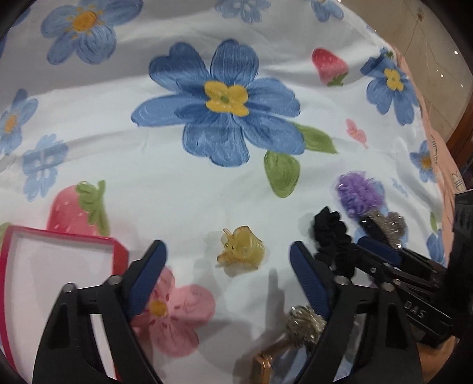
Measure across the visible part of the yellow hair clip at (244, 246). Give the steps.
True size ≈ 3.5 cm
Endpoints: (222, 244), (264, 249)
Apparent size = √((264 - 222)² + (249 - 244)²) = 42 px
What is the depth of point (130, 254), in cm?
14.2
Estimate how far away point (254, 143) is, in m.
0.23
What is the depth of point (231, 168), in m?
0.20
